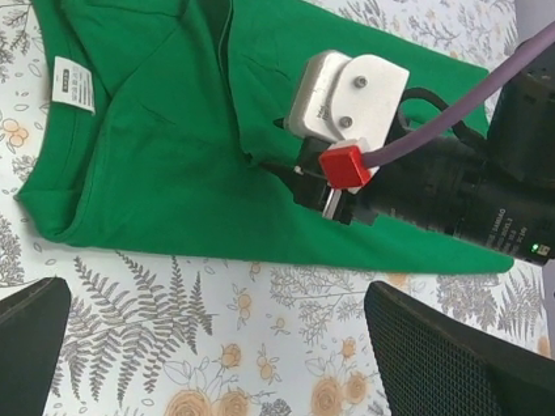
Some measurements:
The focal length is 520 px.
Which is closest to the camera between the white tag and the green t-shirt?
the white tag

How wide does the white tag measure in meters?
about 0.026 m

